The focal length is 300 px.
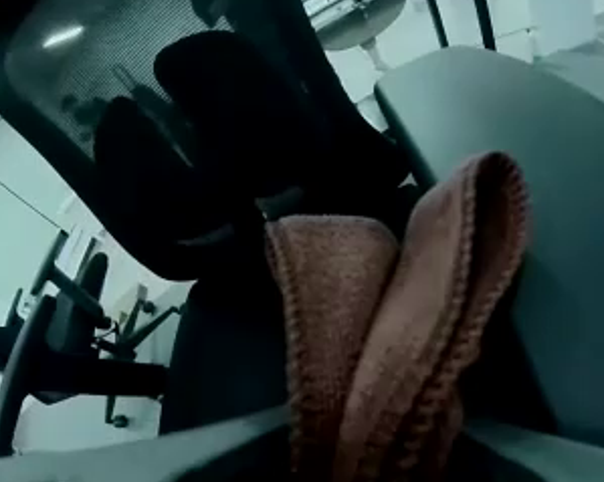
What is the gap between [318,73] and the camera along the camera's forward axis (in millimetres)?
326

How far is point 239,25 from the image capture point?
0.315 m

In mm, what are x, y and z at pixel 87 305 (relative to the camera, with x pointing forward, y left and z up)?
(1022, 779, -223)

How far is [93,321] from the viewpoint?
104.6cm

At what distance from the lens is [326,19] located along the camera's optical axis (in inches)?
39.03

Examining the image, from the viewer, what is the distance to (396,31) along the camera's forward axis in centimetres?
240.3

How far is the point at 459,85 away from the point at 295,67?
0.242m

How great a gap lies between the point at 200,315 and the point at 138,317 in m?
1.219

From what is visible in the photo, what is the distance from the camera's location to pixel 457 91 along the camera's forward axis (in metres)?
0.139

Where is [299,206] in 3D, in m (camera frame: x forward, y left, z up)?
(0.459, 0.004, 0.051)

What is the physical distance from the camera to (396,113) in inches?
6.02

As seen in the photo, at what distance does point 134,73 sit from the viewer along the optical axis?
0.352m

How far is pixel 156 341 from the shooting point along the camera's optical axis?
4.745ft

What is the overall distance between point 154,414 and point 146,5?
56.05 inches

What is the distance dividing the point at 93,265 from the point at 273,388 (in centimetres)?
113.8

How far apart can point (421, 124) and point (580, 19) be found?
5.494ft

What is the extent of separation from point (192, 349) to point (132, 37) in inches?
18.06

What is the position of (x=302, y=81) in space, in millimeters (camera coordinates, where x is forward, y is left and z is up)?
(341, 5, 187)
